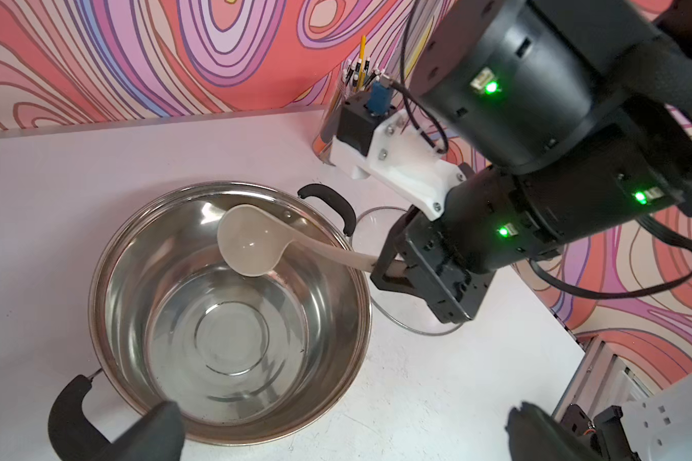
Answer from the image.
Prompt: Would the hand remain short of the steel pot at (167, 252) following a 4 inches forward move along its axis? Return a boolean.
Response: true

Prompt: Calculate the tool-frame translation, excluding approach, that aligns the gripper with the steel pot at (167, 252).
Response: 7.9 inches to the left / 4.2 inches down

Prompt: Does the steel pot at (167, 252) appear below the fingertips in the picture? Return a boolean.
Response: false

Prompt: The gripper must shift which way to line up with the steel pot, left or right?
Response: left

